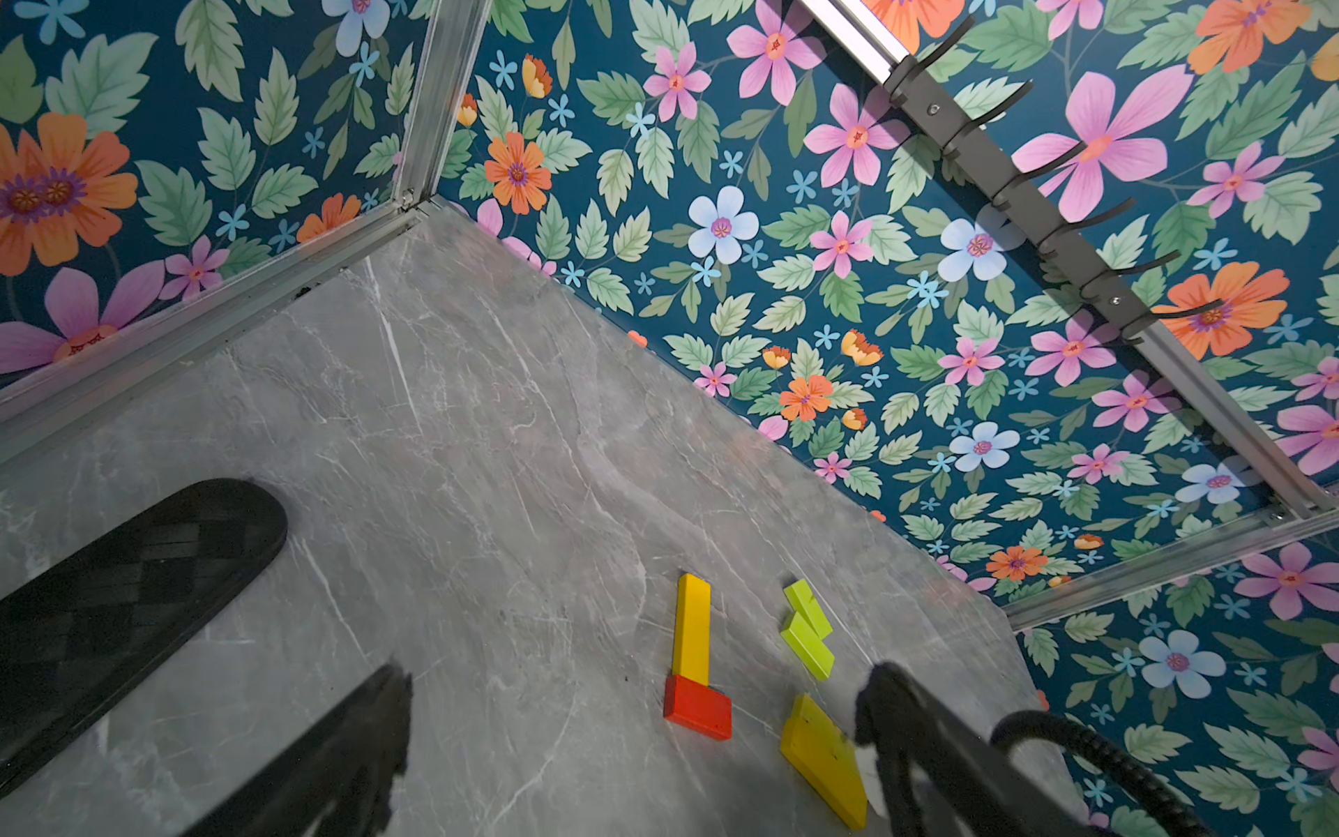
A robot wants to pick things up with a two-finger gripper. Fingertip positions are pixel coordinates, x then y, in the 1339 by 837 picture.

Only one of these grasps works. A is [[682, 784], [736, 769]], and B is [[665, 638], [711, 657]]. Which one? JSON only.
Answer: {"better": "B", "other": "misses"}

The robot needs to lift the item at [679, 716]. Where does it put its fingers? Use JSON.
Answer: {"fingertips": [[659, 611], [718, 638]]}

